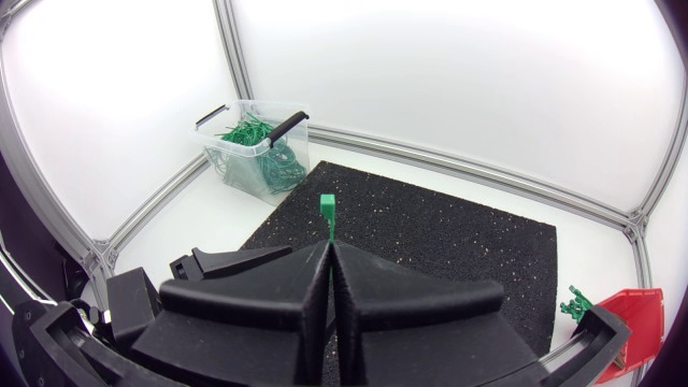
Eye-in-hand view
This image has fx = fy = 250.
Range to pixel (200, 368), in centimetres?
Maybe 2.5 centimetres.

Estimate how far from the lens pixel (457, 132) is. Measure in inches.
Around 20.6 inches.

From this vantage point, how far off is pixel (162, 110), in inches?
That's 21.8 inches.

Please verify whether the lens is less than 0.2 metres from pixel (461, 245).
No.

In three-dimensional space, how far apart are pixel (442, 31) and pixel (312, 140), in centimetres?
Estimated: 47.6 centimetres.

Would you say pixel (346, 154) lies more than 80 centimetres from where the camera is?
No.

